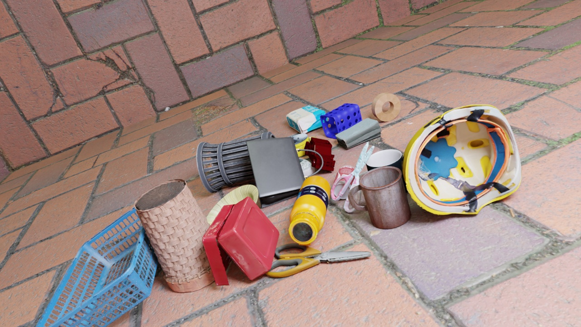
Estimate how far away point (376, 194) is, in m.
0.84
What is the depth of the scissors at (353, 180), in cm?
96.1
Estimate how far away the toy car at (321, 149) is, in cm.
124.7
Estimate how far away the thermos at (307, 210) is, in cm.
94.9
